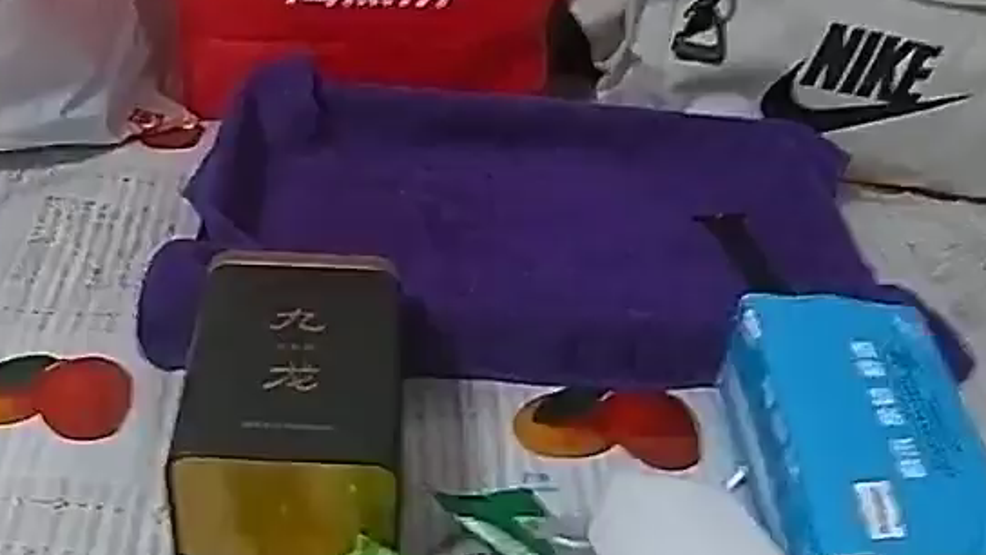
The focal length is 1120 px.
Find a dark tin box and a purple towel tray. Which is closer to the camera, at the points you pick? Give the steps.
Dark tin box: pixel (285, 418), depth ≈ 37.5 cm
Purple towel tray: pixel (497, 202), depth ≈ 60.8 cm
Comparison: 37.5 < 60.8
Closer: dark tin box
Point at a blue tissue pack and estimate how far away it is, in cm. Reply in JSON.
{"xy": [865, 438], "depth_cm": 37.5}
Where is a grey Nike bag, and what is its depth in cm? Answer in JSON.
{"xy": [840, 20], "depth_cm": 60.8}
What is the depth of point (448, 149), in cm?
64.4
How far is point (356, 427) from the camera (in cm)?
37.3
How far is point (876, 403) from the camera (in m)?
0.39
